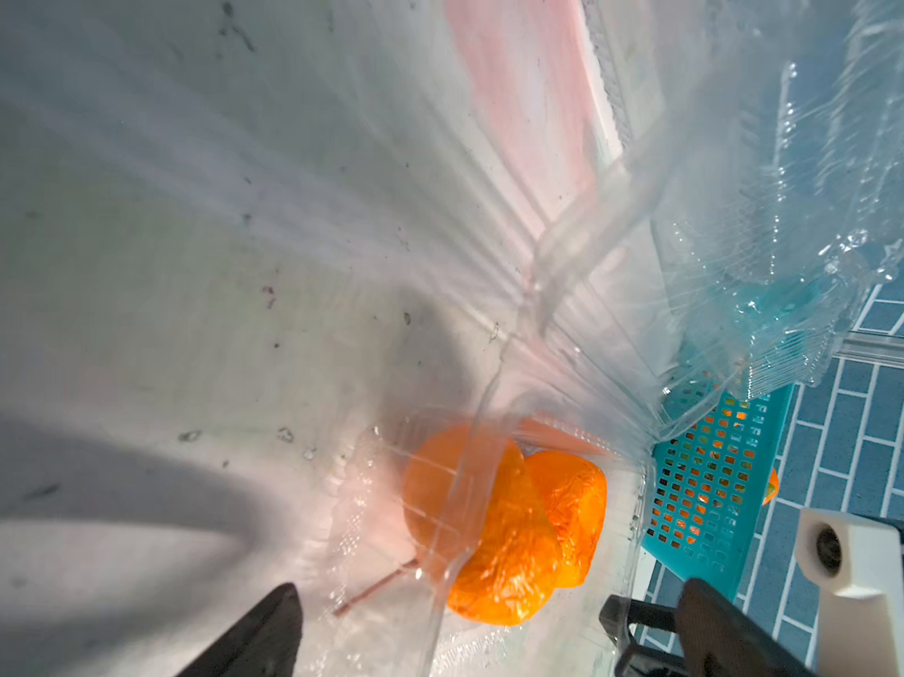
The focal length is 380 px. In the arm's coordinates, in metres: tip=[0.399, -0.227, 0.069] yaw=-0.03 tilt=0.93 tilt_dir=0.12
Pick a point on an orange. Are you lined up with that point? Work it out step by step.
Orange: pixel (569, 480)
Going straight down, the gripper lands at: (364, 496)
Offset right in the image ≈ 0.085 m
Offset up in the image ≈ -0.029 m (measured in the arm's xy plane; from this camera angle, the point appears above the landing spot)
Image right, in the arm's axes = (cos(yaw), sin(yaw)) = (cos(-0.03), sin(-0.03)) = (1.000, -0.030)
Image up, in the arm's axes = (-sin(yaw), cos(yaw)) = (0.030, 1.000)
Move = offset right · image right + offset up · image up = 0.085 · (1.000, -0.030) + (-0.029) · (0.030, 1.000) = (0.084, -0.032) m
Goal = tip + move = (0.399, -0.227) + (0.084, -0.032) = (0.483, -0.259) m
Length of the move = √(0.084² + (-0.032)²) = 0.090 m
Lined up (within 0.02 m)? 0.090 ≥ 0.02, so no
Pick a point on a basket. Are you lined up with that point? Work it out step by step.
Basket: pixel (706, 490)
Going straight down, the gripper lands at: (364, 496)
Offset right in the image ≈ 0.330 m
Offset up in the image ≈ -0.163 m
Image right, in the arm's axes = (cos(yaw), sin(yaw)) = (cos(-0.03), sin(-0.03)) = (1.000, -0.030)
Image up, in the arm's axes = (-sin(yaw), cos(yaw)) = (0.030, 1.000)
Move = offset right · image right + offset up · image up = 0.330 · (1.000, -0.030) + (-0.163) · (0.030, 1.000) = (0.325, -0.173) m
Goal = tip + move = (0.399, -0.227) + (0.325, -0.173) = (0.724, -0.400) m
Length of the move = √(0.325² + (-0.173)²) = 0.368 m
Lined up (within 0.02 m)? 0.368 ≥ 0.02, so no
